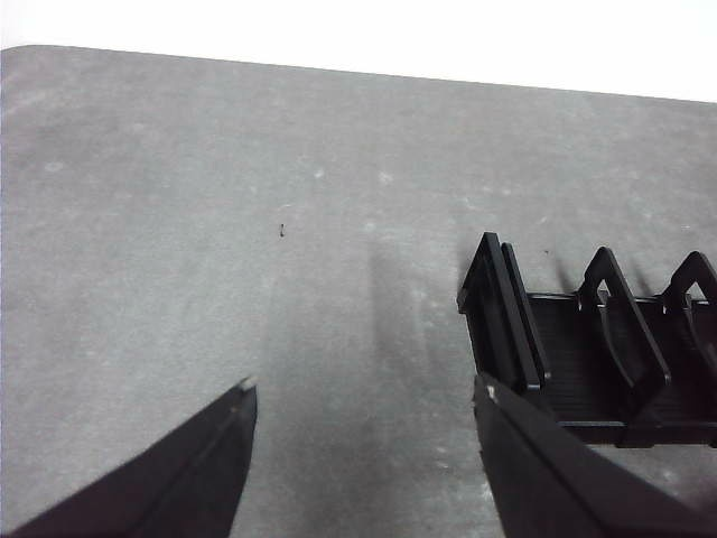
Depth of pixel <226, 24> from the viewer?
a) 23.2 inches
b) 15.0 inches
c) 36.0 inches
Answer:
a
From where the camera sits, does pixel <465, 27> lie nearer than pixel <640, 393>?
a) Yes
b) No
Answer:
b
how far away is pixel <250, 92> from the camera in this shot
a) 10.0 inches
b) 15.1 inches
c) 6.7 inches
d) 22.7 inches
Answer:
d
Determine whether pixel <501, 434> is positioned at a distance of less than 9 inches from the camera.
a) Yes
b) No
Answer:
a
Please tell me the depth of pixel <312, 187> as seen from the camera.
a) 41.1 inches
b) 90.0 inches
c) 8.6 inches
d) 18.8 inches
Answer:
d
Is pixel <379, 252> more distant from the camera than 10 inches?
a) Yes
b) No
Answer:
a
